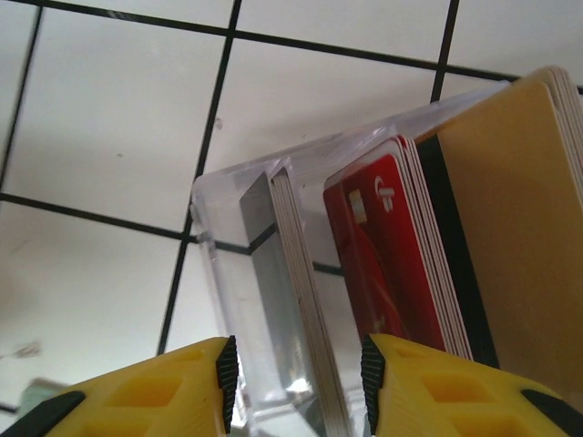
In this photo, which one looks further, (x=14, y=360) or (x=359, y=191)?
(x=14, y=360)

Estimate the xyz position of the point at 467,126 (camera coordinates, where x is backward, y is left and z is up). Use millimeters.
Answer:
(-99, -49, 27)

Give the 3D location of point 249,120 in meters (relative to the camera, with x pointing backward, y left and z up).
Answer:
(-0.169, 0.020, 0.048)

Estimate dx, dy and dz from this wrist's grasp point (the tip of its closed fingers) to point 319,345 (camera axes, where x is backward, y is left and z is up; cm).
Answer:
(-1.3, -0.6, -0.2)

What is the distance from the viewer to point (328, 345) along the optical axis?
0.107 m

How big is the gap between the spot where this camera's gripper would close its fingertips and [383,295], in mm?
39

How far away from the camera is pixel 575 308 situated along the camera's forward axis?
84mm

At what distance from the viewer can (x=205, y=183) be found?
16.9cm

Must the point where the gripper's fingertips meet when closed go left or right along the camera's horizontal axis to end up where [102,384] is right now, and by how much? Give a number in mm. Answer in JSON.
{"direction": "left", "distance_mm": 38}

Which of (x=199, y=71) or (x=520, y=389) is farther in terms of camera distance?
(x=199, y=71)

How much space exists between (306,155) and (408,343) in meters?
0.104

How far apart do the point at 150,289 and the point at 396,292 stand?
116 mm

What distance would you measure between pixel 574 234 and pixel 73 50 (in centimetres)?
21.7

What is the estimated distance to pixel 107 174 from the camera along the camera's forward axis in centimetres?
17.3

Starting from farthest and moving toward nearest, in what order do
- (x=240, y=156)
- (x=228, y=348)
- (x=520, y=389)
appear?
(x=240, y=156) → (x=228, y=348) → (x=520, y=389)

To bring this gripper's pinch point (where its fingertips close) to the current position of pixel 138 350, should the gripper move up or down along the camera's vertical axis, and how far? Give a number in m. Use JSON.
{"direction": "down", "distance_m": 0.026}

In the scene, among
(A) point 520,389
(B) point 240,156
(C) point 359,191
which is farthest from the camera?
(B) point 240,156

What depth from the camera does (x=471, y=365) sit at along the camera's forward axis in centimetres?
7.2

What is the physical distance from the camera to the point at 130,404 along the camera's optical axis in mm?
68

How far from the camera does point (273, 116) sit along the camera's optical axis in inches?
6.60

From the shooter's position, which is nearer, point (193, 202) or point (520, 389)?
point (520, 389)

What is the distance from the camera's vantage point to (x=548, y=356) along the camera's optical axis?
0.305 ft

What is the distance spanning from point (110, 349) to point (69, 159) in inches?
3.71

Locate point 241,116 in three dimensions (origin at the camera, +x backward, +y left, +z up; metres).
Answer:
(-0.169, 0.023, 0.050)

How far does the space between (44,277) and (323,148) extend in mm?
149

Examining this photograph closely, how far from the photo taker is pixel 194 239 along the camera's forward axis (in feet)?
0.553

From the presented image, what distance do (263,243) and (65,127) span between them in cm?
11.5
